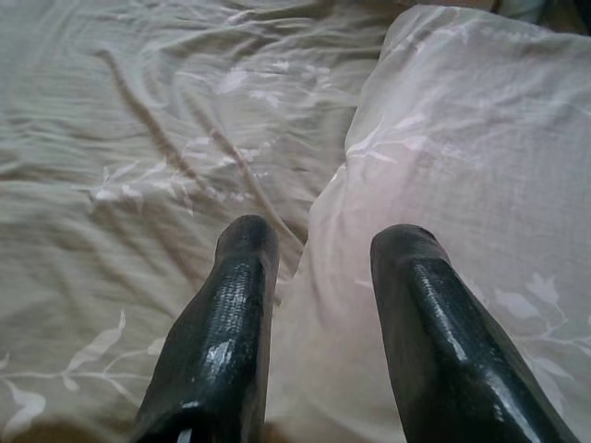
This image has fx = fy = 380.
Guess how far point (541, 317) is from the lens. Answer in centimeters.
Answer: 28.2 centimeters
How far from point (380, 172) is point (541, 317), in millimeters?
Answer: 178 millimeters
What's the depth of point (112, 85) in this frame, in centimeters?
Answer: 51.7 centimeters
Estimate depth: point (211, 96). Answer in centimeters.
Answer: 52.3 centimeters
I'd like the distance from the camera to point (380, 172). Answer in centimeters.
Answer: 35.7 centimeters
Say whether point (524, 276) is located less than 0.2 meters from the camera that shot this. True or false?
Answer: False
